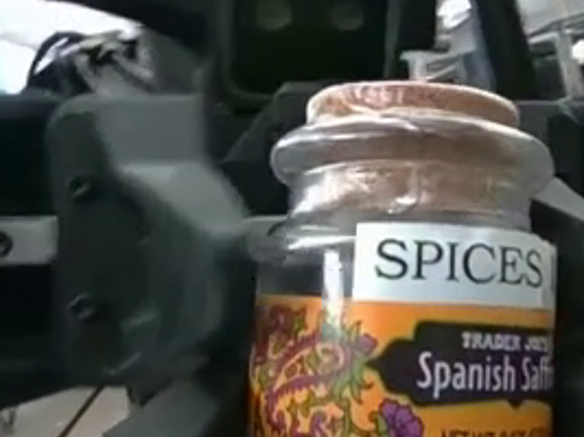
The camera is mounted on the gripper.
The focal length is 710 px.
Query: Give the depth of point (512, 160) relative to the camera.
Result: It's 9.1 cm away.
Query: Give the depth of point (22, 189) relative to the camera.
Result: It's 15.5 cm away.
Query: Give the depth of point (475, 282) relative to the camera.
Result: It's 8.3 cm away.
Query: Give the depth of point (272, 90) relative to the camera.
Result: It's 18.5 cm away.
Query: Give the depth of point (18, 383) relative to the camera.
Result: It's 15.0 cm away.
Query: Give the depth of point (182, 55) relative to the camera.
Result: It's 22.9 cm away.
